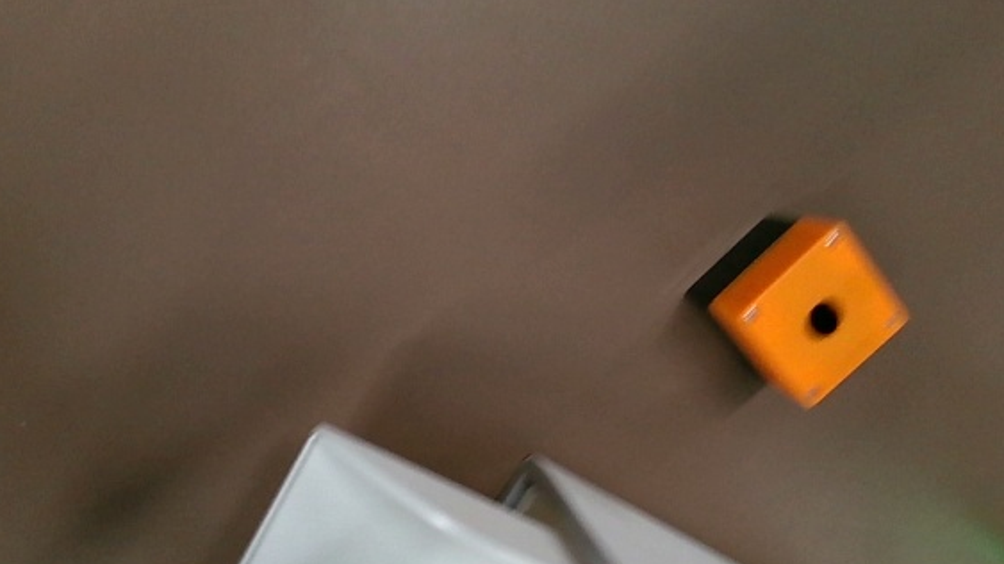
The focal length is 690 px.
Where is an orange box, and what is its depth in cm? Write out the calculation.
Location: (810, 307)
Edge pixels: (745, 236), (861, 362)
Size in pixels = sqrt((861 - 745)^2 + (362 - 236)^2) = 171 px
Actual size ≈ 9.9 cm
Depth = focal length * actual size / size in pixels = 690 * 9.9 / 171 = 39.9 cm
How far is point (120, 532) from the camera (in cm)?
41.7
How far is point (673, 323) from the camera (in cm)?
43.2
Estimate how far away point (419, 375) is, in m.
0.419
